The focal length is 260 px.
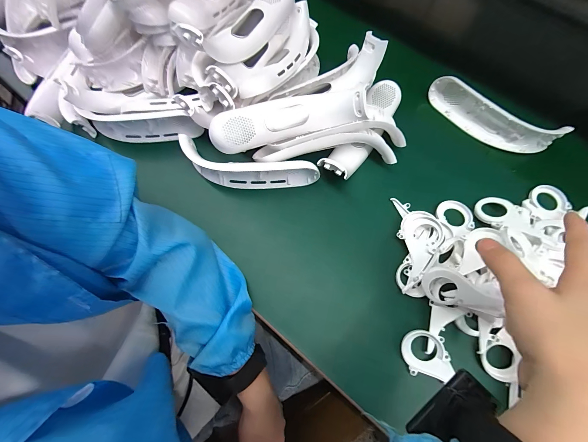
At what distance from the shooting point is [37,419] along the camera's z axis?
155 millimetres

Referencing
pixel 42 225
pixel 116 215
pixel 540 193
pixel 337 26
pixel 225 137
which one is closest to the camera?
pixel 42 225

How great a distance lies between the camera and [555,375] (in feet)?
0.494

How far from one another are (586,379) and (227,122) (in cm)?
36.2

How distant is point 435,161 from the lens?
0.420 meters

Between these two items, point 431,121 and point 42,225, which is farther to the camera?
point 431,121

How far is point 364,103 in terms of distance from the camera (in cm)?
32.2

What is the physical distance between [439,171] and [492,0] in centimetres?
51.2

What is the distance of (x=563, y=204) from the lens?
1.186 ft

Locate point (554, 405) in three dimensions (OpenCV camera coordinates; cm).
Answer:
(14.6, 10.3, 14.4)

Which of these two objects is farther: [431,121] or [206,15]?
[431,121]

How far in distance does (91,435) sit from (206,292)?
0.141m

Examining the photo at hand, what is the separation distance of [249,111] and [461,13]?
725 mm

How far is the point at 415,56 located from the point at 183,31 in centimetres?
39.9

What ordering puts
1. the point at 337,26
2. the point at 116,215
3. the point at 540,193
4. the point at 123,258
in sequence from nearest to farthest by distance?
the point at 116,215
the point at 123,258
the point at 540,193
the point at 337,26

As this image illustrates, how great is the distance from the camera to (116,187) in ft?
0.781

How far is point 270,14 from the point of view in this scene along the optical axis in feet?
1.203

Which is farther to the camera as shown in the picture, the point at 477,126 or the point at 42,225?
the point at 477,126

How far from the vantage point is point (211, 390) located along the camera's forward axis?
1.109ft

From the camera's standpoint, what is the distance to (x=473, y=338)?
1.005 feet

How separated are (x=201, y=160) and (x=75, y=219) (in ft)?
0.555

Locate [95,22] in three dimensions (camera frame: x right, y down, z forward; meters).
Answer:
(-0.260, -0.260, 0.338)

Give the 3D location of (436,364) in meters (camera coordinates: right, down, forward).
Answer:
(0.163, 0.164, 0.294)
